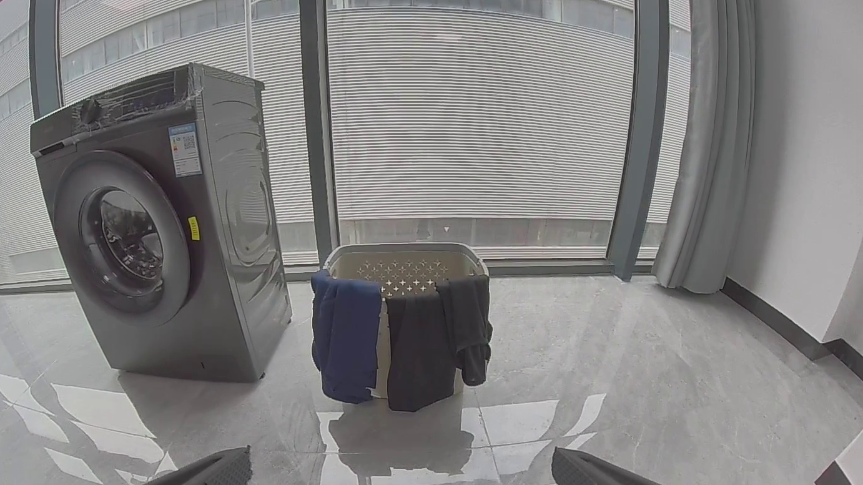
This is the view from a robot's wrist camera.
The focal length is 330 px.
> For a two-finger grasp, how wide is the blue cloth, in millimetres?
140
> As seen in the photo, which lies farther from the camera: the basket or the blue cloth?
basket
> Depth reading at the dark garment near 464,297, in millimetres?
661
> distance camera the washing machine
Report lengths in millimetres.
596
